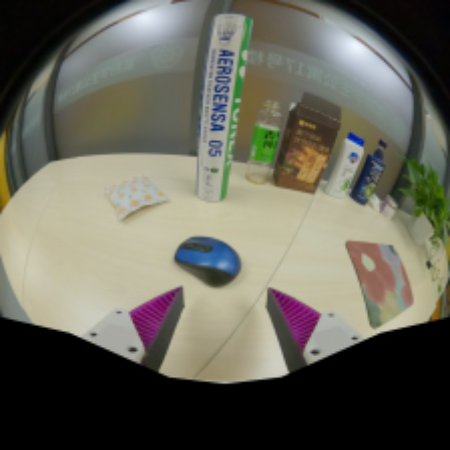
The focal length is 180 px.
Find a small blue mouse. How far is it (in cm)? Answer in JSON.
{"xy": [213, 262], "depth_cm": 21.4}
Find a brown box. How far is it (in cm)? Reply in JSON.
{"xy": [312, 129], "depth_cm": 31.5}
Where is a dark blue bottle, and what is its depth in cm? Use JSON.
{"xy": [360, 187], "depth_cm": 42.6}
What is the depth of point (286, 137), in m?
0.370
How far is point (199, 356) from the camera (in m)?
0.154
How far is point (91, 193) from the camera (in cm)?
33.7
